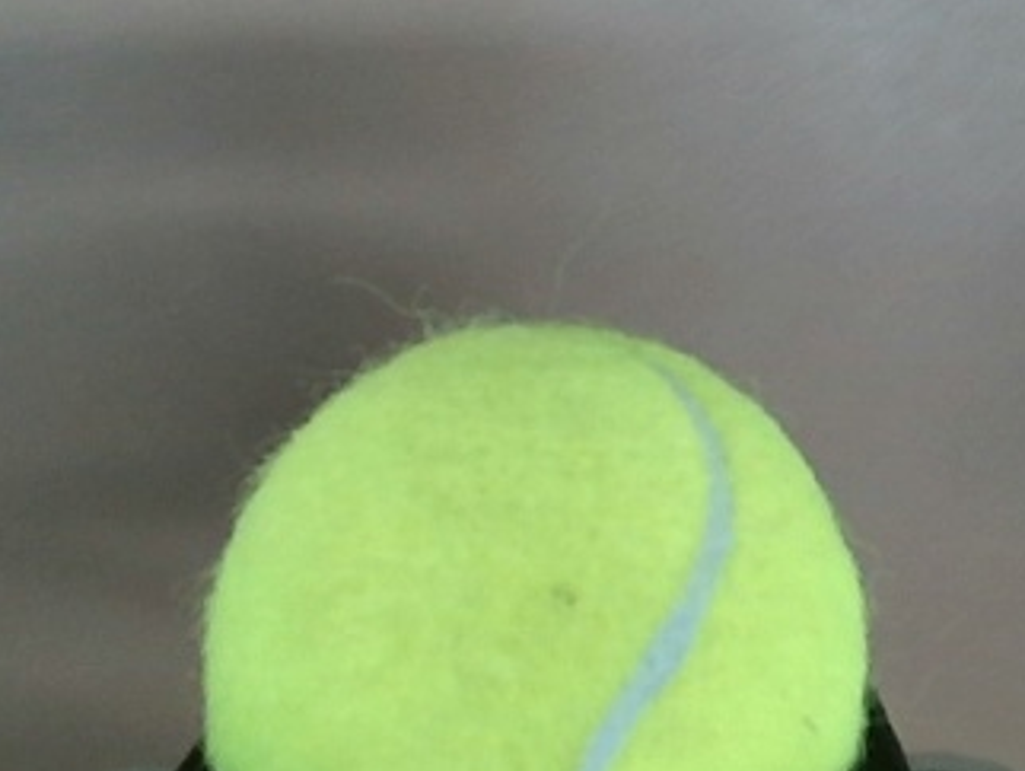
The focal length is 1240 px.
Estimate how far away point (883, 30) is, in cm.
29.0
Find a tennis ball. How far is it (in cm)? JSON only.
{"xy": [533, 616], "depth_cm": 10.4}
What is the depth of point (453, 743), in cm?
10.0
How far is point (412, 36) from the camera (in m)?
0.288
